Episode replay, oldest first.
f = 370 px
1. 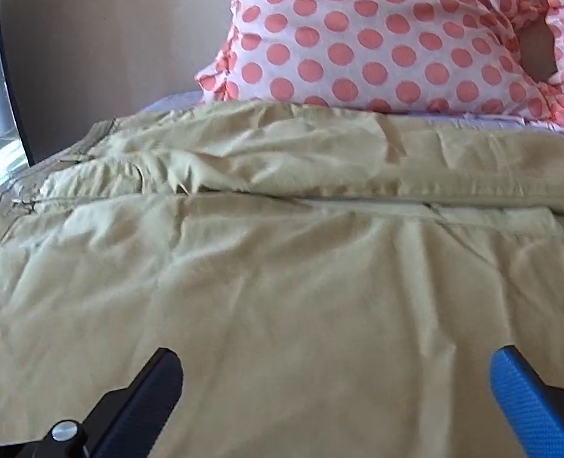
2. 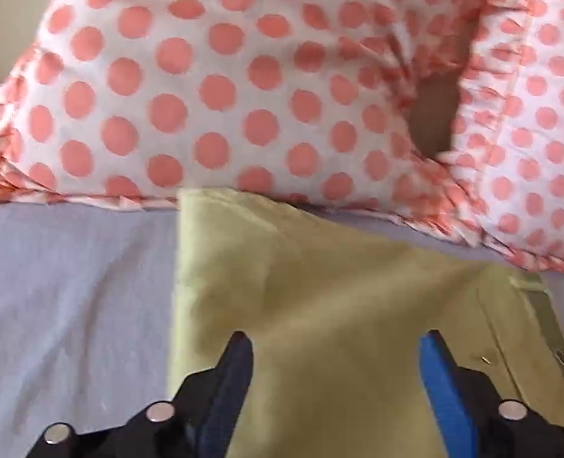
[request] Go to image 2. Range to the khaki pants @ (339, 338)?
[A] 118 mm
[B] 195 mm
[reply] B
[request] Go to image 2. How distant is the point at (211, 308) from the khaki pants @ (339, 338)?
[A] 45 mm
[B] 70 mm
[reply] B
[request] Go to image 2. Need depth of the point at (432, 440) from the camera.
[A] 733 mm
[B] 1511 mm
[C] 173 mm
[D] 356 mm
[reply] C
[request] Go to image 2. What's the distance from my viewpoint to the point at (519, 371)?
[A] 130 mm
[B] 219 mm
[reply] B
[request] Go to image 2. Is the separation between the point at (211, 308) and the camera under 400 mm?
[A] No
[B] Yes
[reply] B
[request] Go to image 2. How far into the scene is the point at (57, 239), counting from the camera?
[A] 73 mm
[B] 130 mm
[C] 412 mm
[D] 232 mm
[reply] D
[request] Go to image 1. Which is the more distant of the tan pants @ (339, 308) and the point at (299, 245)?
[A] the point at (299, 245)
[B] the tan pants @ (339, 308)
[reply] A
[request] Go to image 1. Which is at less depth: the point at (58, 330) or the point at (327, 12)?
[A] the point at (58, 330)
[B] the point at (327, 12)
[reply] A
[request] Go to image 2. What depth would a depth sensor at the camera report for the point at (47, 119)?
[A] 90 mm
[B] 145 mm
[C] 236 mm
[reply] C
